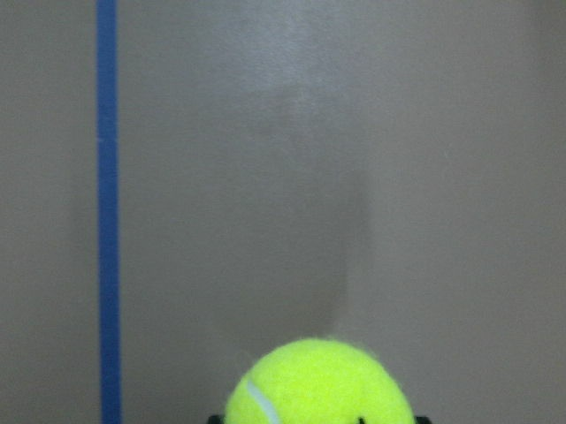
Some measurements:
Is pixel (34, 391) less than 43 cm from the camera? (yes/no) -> yes
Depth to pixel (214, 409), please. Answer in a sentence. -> From the viewpoint of this photo, pixel (214, 409) is 21.0 cm away.
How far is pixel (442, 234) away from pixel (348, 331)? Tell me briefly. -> Straight-line distance, pixel (442, 234) to pixel (348, 331): 7.5 cm.
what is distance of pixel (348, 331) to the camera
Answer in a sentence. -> The distance from the camera to pixel (348, 331) is 21.8 cm.
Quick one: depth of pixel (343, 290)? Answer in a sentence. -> The camera sees pixel (343, 290) at a depth of 22.0 cm.
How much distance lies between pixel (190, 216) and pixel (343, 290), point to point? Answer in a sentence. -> The distance separating pixel (190, 216) and pixel (343, 290) is roughly 9.0 cm.
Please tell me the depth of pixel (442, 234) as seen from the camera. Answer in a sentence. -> The camera sees pixel (442, 234) at a depth of 22.6 cm.
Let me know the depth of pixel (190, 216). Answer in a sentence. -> Pixel (190, 216) sits 21.5 cm from the camera.
